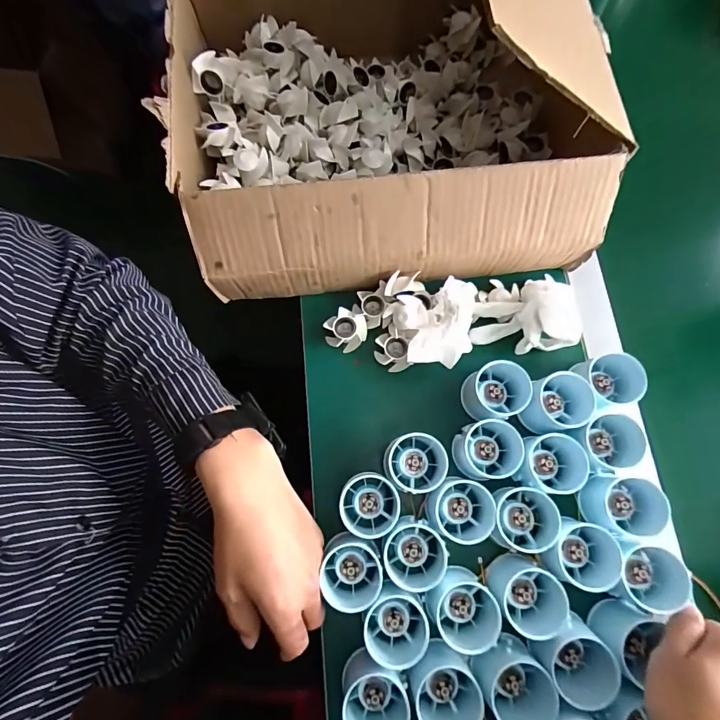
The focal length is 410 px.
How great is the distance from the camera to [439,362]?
414mm

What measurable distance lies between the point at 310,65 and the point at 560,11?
32.5 centimetres

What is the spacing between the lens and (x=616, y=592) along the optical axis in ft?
1.195

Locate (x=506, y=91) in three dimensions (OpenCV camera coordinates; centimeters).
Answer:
(17.5, -32.1, 49.0)

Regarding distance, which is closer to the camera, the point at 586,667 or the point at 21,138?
the point at 586,667

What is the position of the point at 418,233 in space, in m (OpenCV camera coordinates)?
(0.054, -0.118, 0.383)

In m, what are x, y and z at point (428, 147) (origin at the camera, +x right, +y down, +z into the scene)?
(0.080, -0.245, 0.473)

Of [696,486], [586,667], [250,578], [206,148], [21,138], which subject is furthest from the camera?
[21,138]

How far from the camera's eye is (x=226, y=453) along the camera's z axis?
31.1cm

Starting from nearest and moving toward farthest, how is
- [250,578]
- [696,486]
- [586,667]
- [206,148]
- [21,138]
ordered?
[250,578]
[586,667]
[206,148]
[696,486]
[21,138]

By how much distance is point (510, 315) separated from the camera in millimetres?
425

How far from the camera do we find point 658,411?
0.990 m

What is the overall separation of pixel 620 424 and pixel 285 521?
1.061 feet

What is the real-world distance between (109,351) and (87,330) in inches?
1.00

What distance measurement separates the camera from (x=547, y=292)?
0.396 metres

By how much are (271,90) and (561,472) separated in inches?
20.26

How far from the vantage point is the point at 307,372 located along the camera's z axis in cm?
43.9

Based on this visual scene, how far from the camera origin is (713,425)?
886mm

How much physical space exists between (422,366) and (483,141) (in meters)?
0.266

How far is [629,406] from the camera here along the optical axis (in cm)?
36.7

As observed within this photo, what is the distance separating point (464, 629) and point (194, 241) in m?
0.427

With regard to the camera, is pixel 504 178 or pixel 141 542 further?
pixel 141 542

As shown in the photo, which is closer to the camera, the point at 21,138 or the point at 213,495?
the point at 213,495
